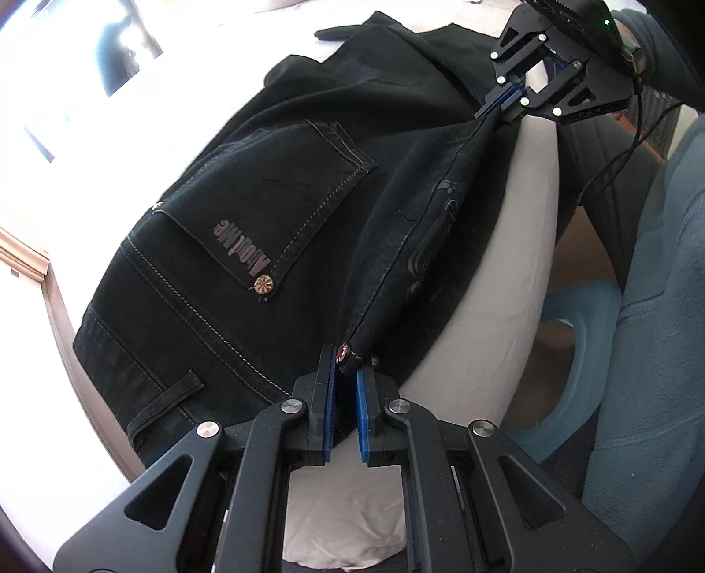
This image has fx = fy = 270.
Q: Give me the range from the camera to the spot at 306,200.
A: 170mm
Q: Compute the depth of the spot at 343,106 in camera coordinates.
A: 212mm
Q: Could you estimate how far the spot at 387,421 is from the camera?
A: 73mm
Q: Compute the norm of the vector from the spot at 451,436 to the spot at 464,97.
A: 294mm
Q: the depth at the spot at 411,350?
A: 141mm
